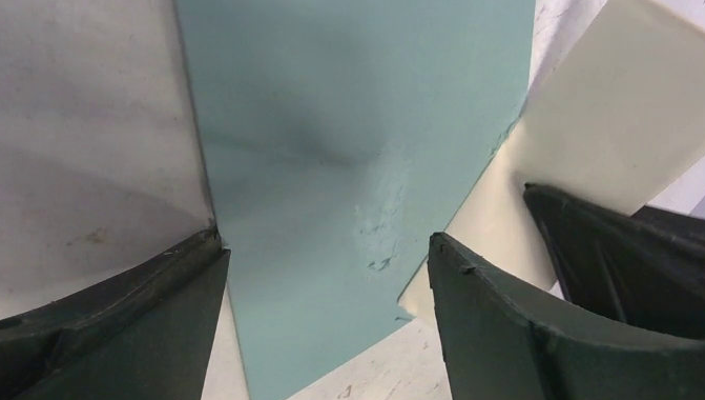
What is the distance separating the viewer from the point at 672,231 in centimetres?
19.9

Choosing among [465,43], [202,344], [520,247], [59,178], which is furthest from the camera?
[520,247]

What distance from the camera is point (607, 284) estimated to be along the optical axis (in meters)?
0.21

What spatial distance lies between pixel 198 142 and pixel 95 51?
0.118ft

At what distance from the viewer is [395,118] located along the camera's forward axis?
170mm

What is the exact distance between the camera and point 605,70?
17.8 cm

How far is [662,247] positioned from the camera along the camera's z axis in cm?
19.3

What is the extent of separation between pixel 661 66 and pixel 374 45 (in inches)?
4.29

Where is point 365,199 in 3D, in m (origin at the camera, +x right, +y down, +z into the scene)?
(0.005, 0.000, 0.189)

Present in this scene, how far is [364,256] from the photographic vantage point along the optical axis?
0.700ft

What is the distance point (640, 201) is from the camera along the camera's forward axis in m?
0.20

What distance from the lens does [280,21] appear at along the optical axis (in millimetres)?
120

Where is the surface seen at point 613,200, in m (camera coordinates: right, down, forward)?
(0.117, 0.000, 0.207)

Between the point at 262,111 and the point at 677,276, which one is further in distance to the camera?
the point at 677,276

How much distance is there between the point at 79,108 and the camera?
0.337ft

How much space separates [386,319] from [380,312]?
14 mm

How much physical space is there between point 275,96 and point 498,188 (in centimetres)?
14.3

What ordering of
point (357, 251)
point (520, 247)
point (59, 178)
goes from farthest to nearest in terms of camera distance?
point (520, 247) > point (357, 251) > point (59, 178)

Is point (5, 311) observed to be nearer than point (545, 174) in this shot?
Yes

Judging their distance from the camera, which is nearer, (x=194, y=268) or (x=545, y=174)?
(x=194, y=268)

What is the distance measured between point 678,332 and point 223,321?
0.19m

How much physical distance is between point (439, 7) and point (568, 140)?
0.306 feet

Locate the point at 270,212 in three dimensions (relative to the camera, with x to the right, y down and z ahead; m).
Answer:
(-0.029, 0.004, 0.160)
